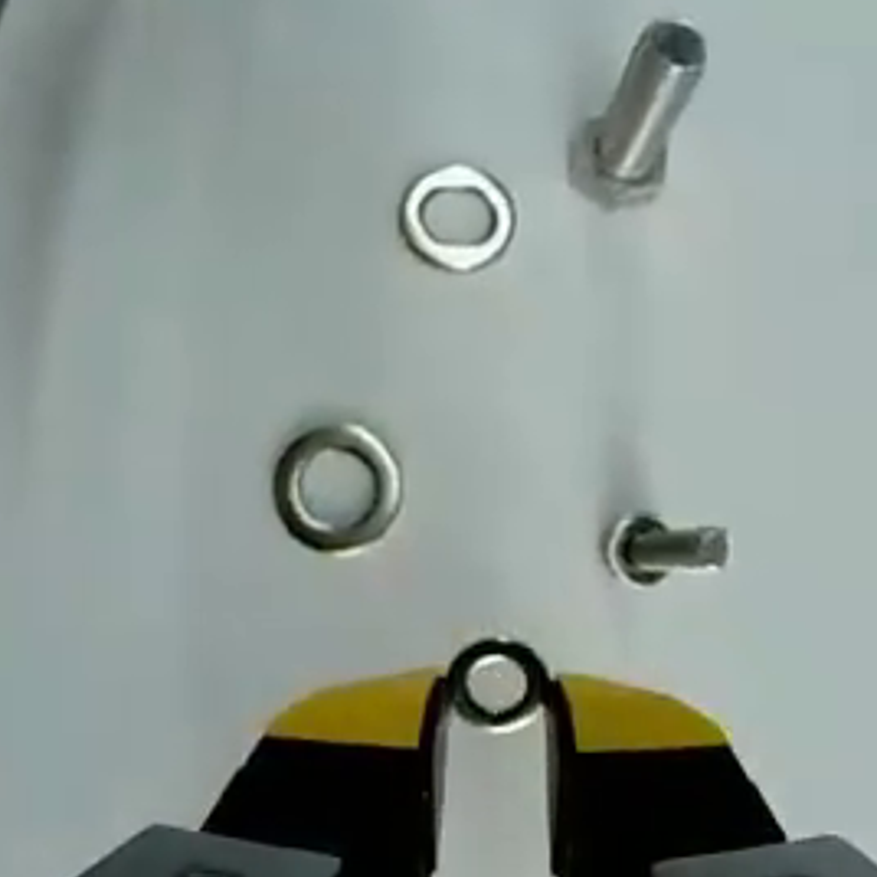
The washer near x=463, y=260 measures 3.4 cm across.
